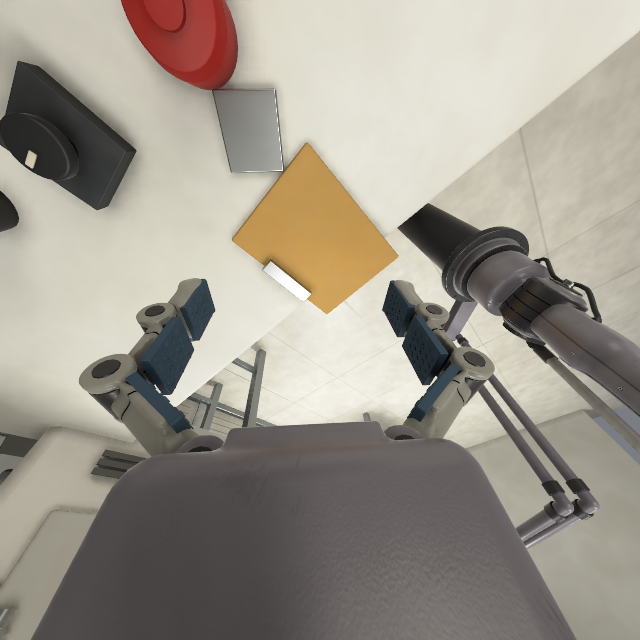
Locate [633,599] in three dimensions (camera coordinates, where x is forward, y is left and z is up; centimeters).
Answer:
(213.3, -296.7, -264.5)

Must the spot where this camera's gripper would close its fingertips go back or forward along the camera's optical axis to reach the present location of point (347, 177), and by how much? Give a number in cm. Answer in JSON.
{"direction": "forward", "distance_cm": 26.1}

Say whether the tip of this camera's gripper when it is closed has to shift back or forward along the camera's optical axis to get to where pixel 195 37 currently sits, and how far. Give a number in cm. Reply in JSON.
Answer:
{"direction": "forward", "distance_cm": 9.8}

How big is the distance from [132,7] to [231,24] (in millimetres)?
102

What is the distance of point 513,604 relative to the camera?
32mm

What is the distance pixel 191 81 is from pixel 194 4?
0.205 feet

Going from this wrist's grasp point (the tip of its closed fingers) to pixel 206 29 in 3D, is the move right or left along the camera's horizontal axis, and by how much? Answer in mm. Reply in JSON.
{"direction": "left", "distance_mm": 107}

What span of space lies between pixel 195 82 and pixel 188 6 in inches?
2.33

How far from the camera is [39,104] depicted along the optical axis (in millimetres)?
296

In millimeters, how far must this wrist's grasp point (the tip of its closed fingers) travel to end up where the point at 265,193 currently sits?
352

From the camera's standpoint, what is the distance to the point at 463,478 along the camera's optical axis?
0.044 meters

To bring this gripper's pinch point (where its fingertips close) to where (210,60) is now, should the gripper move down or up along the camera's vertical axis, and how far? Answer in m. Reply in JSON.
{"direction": "up", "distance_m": 0.274}

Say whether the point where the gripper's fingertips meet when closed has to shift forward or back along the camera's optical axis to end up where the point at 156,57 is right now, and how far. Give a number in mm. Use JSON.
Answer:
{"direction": "forward", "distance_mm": 106}

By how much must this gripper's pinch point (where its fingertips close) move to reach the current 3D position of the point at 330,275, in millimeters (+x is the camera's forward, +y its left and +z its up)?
(373, -35, 85)

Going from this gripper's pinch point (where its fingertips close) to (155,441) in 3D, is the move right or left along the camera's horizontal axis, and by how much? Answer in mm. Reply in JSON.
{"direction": "left", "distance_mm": 36}

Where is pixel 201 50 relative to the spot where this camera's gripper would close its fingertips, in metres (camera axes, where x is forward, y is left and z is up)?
(0.105, 0.117, 0.275)

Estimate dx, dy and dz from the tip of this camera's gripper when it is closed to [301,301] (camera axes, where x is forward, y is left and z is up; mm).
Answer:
(422, 35, 30)

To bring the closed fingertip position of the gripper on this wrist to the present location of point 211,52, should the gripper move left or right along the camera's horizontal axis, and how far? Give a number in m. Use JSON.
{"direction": "left", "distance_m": 0.107}

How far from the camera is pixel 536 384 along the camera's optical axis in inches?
99.35

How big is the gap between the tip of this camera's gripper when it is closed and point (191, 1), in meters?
0.330
